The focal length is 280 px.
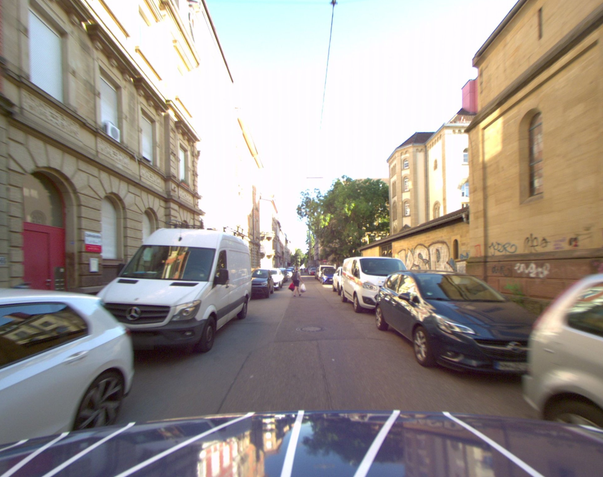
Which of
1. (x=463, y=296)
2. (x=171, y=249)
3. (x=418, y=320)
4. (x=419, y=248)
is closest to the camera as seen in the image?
(x=418, y=320)

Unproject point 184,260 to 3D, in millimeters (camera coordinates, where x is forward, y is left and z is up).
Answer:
(6756, 2821, -544)

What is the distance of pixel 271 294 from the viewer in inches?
688

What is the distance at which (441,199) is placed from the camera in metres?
28.5

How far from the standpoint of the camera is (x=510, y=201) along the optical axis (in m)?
8.65

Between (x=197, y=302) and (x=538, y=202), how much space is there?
8837 millimetres

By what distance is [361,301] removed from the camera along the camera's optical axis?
886 cm

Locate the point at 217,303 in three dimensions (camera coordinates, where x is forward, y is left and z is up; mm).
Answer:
(5864, 1784, -1396)

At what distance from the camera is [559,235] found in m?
6.95

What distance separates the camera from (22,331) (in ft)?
6.80

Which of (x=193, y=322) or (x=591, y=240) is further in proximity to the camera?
(x=591, y=240)

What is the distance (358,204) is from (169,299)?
86.8ft

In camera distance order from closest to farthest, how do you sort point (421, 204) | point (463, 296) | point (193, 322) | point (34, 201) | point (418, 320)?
1. point (418, 320)
2. point (193, 322)
3. point (463, 296)
4. point (34, 201)
5. point (421, 204)

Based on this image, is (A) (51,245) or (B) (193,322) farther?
(A) (51,245)

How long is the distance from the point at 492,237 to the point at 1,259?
1270 cm

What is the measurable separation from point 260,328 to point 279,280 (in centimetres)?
1227

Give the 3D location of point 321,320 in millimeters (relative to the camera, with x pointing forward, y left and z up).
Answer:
(8422, -614, -2523)

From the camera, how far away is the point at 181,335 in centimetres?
449

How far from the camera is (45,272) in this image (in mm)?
6725

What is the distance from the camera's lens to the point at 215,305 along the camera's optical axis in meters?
5.68

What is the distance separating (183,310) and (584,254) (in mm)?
8487

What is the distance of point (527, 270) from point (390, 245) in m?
14.2

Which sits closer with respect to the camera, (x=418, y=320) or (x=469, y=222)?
(x=418, y=320)
